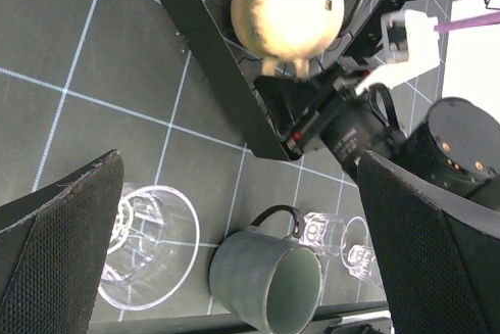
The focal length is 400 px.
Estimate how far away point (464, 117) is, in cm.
26.3
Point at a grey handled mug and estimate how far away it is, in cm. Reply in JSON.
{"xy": [264, 276], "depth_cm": 36.6}
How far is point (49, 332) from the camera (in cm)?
8.9
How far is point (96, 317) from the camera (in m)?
0.34
